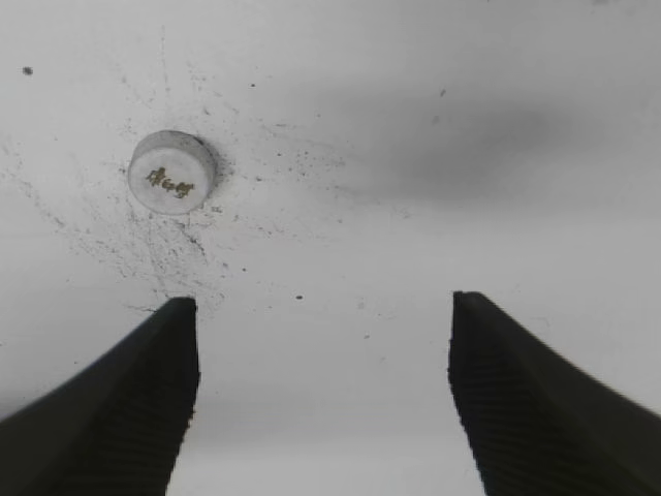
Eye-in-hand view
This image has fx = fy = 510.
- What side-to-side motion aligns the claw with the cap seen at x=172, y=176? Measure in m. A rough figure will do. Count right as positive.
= -0.05
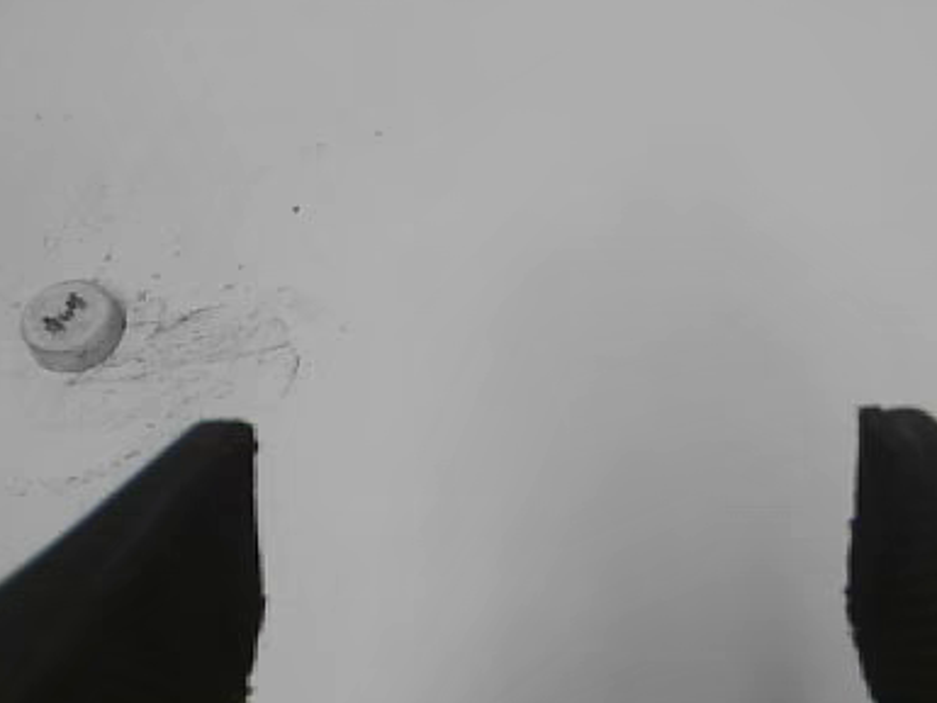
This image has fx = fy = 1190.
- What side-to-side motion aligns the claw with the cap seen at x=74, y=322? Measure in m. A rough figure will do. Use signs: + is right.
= -0.15
